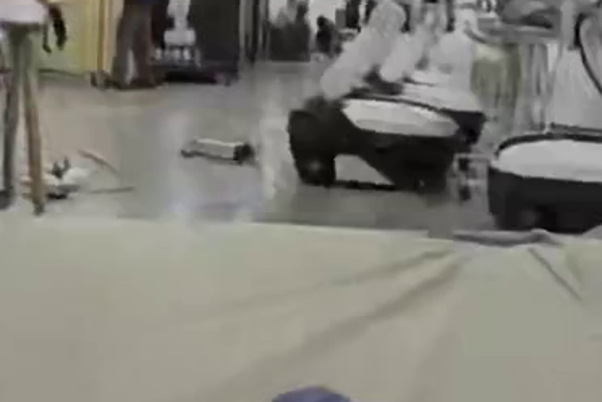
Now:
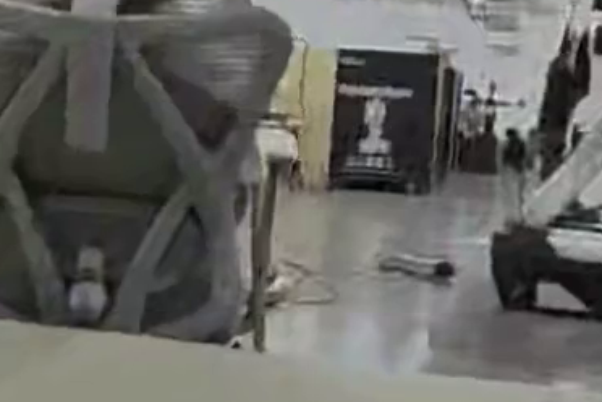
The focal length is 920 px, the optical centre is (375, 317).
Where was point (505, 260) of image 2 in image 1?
[304, 135]
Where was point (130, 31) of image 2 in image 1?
out of view
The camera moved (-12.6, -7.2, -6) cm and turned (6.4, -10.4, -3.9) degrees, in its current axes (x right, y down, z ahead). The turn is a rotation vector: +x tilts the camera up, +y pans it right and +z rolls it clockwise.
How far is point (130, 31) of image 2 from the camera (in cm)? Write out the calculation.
In image 1: out of view, so can't triangulate
Depth by eye ~ 110.1 cm
